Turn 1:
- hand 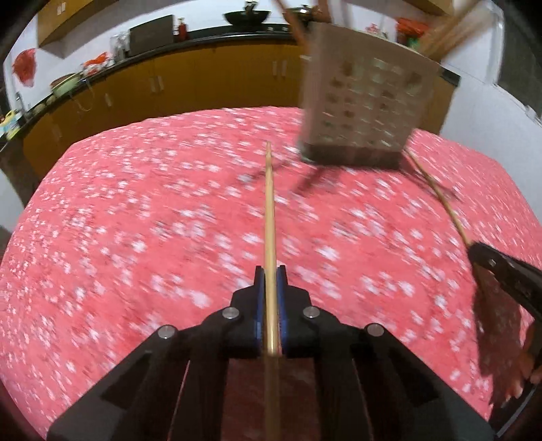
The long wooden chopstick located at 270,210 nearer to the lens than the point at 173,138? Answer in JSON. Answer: {"estimate": true}
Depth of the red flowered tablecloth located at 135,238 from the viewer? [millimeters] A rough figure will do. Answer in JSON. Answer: {"estimate_mm": 146}
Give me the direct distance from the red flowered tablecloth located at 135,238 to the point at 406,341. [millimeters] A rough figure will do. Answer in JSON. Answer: {"estimate_mm": 218}
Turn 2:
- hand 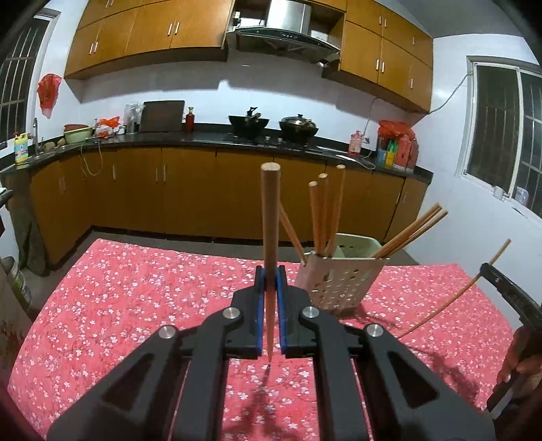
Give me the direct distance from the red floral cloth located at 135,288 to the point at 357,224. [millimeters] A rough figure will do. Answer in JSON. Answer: {"estimate_mm": 1675}
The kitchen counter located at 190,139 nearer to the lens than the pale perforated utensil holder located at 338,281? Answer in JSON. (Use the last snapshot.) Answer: {"estimate": false}
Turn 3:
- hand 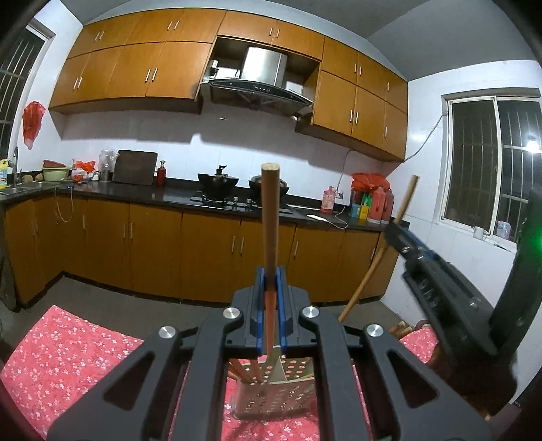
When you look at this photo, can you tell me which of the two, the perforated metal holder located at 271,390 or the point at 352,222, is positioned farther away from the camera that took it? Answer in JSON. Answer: {"estimate": "point at 352,222"}
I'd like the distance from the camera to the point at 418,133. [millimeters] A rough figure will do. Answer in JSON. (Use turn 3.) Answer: {"estimate_mm": 1562}
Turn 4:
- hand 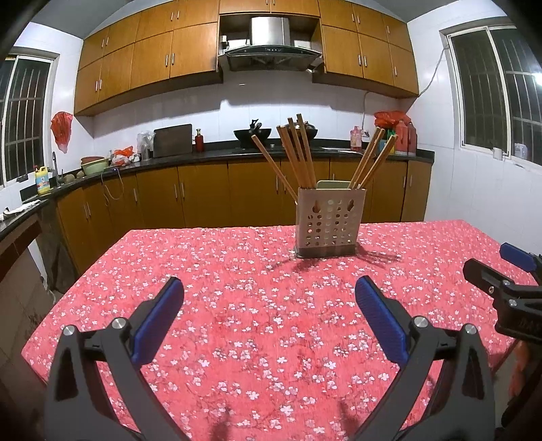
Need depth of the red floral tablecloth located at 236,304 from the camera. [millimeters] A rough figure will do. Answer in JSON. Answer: {"estimate_mm": 291}
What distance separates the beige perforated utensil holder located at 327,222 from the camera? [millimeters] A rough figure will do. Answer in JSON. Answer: {"estimate_mm": 388}
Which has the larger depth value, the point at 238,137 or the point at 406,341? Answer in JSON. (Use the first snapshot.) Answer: {"estimate": "point at 238,137"}
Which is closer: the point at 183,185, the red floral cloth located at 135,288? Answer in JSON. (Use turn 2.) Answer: {"estimate": "red floral cloth located at 135,288"}
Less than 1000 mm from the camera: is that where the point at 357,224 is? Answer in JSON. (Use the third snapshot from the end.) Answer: {"estimate": false}
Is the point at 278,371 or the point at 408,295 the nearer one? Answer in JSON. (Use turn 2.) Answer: {"estimate": "point at 278,371"}
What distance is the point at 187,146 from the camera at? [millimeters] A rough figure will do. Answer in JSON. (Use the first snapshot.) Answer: {"estimate_mm": 229}
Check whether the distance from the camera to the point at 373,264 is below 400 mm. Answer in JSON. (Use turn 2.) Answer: {"estimate": true}
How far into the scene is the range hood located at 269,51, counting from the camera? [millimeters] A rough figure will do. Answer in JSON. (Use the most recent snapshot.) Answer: {"estimate_mm": 1237}
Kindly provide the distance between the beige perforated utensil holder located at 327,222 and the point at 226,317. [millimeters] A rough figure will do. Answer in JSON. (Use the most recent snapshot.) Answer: {"estimate_mm": 249}
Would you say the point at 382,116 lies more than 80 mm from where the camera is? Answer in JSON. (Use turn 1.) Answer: {"estimate": true}
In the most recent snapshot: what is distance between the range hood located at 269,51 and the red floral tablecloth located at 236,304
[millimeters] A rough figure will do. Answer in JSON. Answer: {"estimate_mm": 1739}
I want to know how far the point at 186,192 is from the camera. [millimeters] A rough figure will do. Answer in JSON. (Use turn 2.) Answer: {"estimate_mm": 1340}
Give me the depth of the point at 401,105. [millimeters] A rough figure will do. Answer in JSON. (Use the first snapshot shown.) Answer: {"estimate_mm": 152}
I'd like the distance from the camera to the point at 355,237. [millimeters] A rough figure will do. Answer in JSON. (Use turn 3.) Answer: {"estimate_mm": 1556}
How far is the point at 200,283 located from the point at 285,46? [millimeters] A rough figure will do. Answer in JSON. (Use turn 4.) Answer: {"estimate_mm": 1730}
